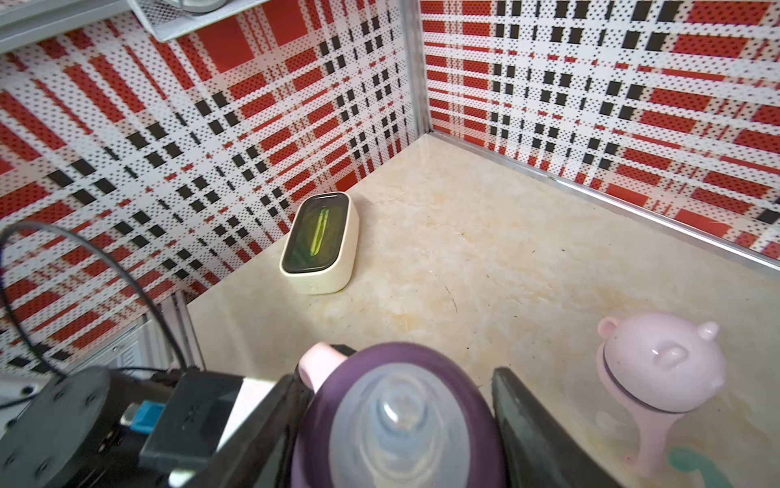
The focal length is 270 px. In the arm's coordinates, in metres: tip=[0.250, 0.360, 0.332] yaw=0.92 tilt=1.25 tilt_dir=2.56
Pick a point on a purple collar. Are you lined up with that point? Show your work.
Purple collar: at (321, 406)
Where the gripper would land if lowered vertically: (394, 396)
Gap right in the image ≈ -0.017 m
Gap up in the image ≈ -0.007 m
Image right, in the arm's axes = (cos(yaw), sin(yaw)) = (cos(0.92), sin(0.92)) = (0.606, 0.796)
Image up, in the arm's axes = (-sin(yaw), cos(yaw)) = (-0.796, 0.606)
Move = gap right × image right + gap up × image up = -0.017 × (0.606, 0.796) + (-0.007) × (-0.796, 0.606) = (-0.005, -0.018) m
Goal = tip + move = (0.250, 0.360) + (-0.005, -0.018) = (0.245, 0.342) m
Length of the move = √((-0.005)² + (-0.018)²) = 0.019 m
Lined up (within 0.02 m)? 0.019 < 0.02, so yes
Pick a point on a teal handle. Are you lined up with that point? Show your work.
Teal handle: at (692, 465)
Where the gripper would land if lowered vertically: (394, 396)
Gap right in the image ≈ 0.209 m
Gap up in the image ≈ 0.007 m (measured parallel to the ground, though from here the point appears below the landing spot)
Image right, in the arm's axes = (cos(yaw), sin(yaw)) = (cos(0.92), sin(0.92)) = (0.606, 0.796)
Image up, in the arm's axes = (-sin(yaw), cos(yaw)) = (-0.796, 0.606)
Move = gap right × image right + gap up × image up = 0.209 × (0.606, 0.796) + 0.007 × (-0.796, 0.606) = (0.121, 0.171) m
Goal = tip + move = (0.250, 0.360) + (0.121, 0.171) = (0.371, 0.531) m
Length of the move = √(0.121² + 0.171²) = 0.209 m
Lined up (within 0.02 m)? 0.209 ≥ 0.02, so no
